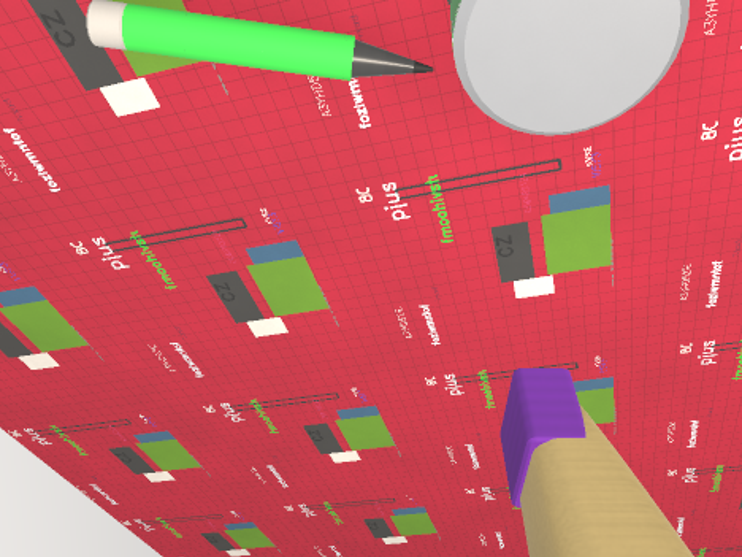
tcp to the can at (563, 57) along the approach axis, how far
168 millimeters
how far is the marker at (240, 42) in front of gripper along the direction its pointing
191 millimeters
In the left-right direction, how far is the can at (563, 57) from the fingers?
91 millimeters to the right
Out of the surface at (289, 418) and the surface at (46, 232), which is closer to the end effector?
the surface at (46, 232)
Operator question: is the marker at (240, 42) to the gripper's left in this view? (yes/no)
yes
